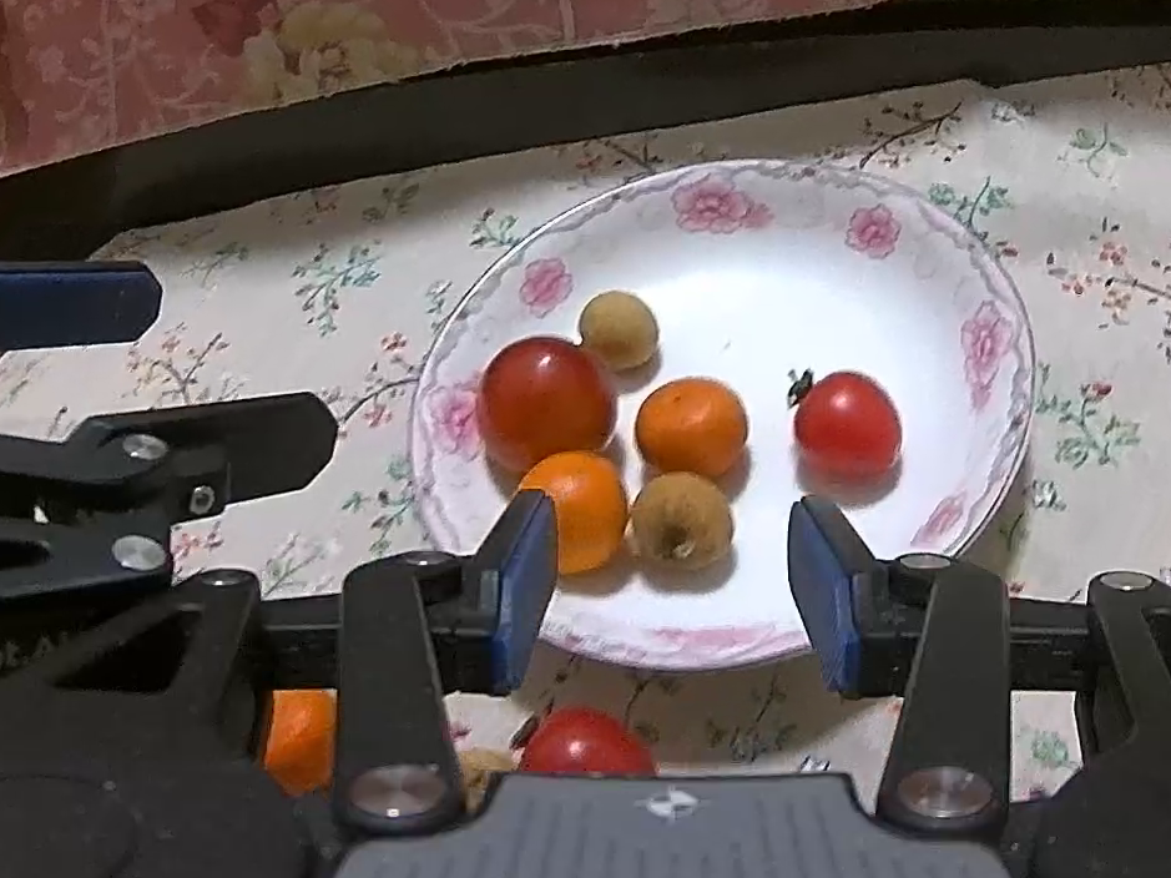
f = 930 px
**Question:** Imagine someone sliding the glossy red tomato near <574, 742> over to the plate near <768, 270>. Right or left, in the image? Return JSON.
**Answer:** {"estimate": "right"}

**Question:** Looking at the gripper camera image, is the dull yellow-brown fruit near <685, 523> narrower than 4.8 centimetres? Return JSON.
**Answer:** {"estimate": true}

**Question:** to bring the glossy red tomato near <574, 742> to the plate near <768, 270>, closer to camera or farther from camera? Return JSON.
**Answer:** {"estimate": "farther"}

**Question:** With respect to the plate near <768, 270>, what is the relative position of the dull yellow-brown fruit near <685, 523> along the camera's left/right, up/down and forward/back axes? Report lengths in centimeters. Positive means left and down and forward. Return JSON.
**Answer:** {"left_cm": 2.9, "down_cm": 6.7, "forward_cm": -8.1}

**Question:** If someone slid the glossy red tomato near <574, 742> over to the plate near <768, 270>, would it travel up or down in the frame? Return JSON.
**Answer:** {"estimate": "up"}

